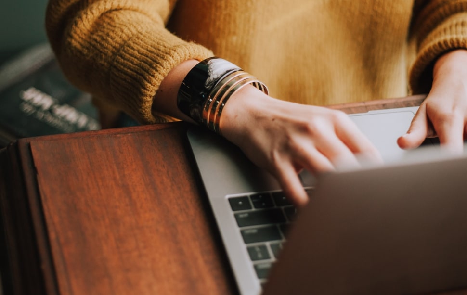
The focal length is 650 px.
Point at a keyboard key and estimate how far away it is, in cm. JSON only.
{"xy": [260, 217], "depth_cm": 52.7}
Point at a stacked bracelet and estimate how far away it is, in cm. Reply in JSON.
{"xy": [212, 90], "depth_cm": 60.6}
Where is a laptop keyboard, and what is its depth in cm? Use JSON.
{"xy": [264, 225], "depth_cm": 52.2}
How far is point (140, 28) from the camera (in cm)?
66.0
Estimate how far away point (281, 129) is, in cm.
57.2
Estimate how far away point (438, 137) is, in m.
0.618
